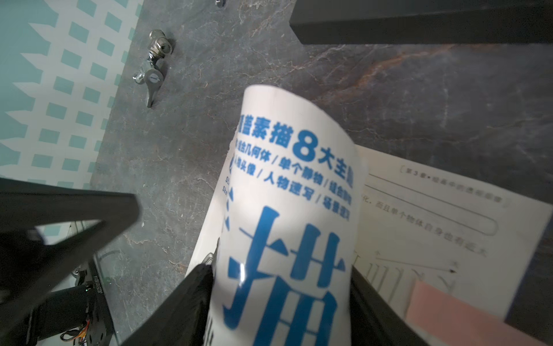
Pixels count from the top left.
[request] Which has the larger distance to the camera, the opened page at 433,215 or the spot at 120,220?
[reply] The spot at 120,220 is more distant.
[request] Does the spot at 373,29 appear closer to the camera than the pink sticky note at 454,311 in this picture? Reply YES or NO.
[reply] NO
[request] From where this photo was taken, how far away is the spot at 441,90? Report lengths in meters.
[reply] I'd estimate 0.116 meters.
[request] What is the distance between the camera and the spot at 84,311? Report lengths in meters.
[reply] 0.335 meters, roughly.
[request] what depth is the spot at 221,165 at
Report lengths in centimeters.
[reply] The depth is 22.0 centimeters.
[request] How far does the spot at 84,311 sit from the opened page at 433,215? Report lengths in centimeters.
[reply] The distance is about 51.7 centimeters.
